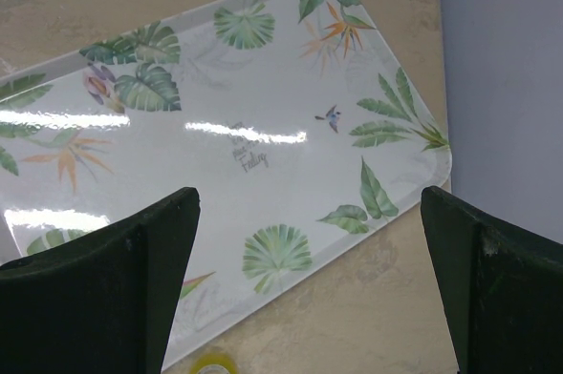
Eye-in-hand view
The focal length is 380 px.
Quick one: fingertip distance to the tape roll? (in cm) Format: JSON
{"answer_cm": 26.9}

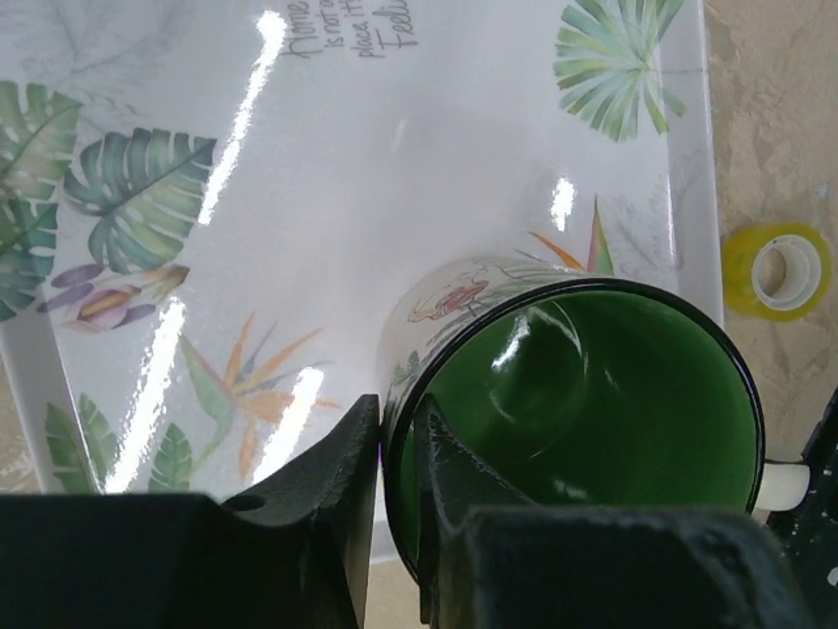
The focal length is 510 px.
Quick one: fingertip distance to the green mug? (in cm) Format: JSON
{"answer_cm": 9.3}

